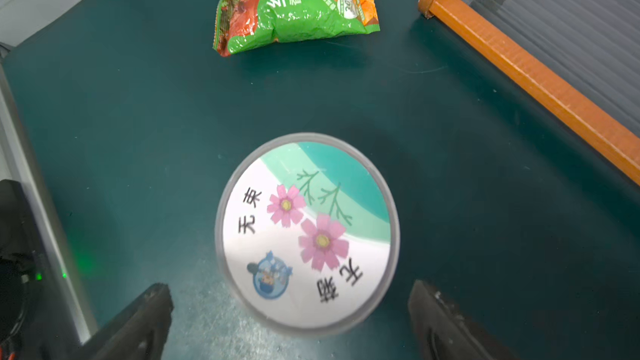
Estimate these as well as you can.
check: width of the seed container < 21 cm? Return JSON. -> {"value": true}
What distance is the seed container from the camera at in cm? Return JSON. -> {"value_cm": 11.5}
